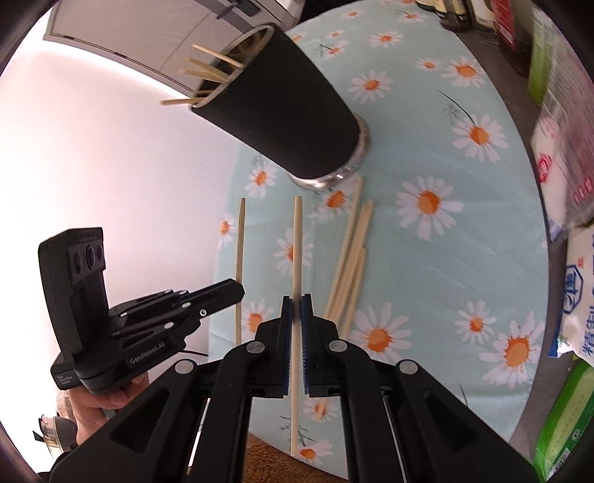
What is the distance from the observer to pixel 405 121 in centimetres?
20.3

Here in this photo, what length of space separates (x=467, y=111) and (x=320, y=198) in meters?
0.20

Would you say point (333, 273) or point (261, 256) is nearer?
point (333, 273)

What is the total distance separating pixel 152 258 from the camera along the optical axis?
1192 millimetres

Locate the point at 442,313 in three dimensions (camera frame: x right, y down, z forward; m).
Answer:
(0.124, 0.056, 0.156)

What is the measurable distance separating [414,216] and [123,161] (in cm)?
144.4

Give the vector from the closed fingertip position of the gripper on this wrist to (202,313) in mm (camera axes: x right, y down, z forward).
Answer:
(-71, 14, 28)

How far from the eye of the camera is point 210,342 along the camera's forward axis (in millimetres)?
329

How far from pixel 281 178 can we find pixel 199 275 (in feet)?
4.46

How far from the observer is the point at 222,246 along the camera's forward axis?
1.144 ft

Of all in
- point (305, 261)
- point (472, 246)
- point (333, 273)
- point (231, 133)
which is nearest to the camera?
point (472, 246)

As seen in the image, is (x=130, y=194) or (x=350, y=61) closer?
(x=350, y=61)

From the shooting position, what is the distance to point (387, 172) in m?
0.21

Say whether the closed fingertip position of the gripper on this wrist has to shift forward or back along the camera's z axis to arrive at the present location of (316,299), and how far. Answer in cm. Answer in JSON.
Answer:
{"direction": "forward", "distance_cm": 10.3}

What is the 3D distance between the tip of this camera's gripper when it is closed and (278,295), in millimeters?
138

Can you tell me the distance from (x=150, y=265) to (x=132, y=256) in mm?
134

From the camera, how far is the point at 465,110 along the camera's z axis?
0.16 meters

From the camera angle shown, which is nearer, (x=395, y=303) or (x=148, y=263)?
(x=395, y=303)

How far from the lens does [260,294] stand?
0.28 m

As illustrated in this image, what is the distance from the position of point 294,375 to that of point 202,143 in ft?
5.44

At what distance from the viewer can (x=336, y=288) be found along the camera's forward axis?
219 millimetres

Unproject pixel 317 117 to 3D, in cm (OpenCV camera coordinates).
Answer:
(2.0, -11.1, 17.4)

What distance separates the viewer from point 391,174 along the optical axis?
20.7cm

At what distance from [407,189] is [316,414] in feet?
0.83

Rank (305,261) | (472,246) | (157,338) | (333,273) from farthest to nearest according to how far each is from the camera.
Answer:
(305,261), (333,273), (472,246), (157,338)

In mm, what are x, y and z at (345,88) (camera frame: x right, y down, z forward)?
(71, -225, 262)

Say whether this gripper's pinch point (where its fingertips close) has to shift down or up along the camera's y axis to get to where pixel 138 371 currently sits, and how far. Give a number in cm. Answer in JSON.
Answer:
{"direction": "down", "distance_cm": 3.8}
